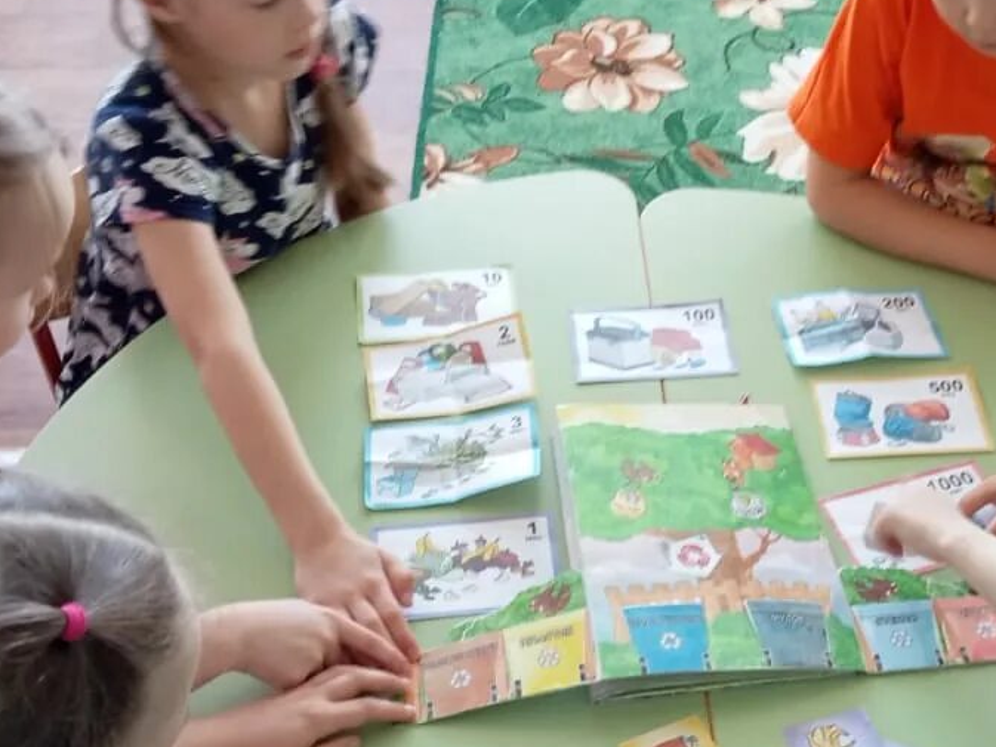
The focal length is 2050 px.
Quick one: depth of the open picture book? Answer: Estimated at 4.6 feet.
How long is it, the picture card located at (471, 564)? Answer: About 0.4 feet, I think.
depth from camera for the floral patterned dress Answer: Depth: 5.2 feet.
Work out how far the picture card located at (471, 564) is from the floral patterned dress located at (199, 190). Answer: About 1.3 feet.
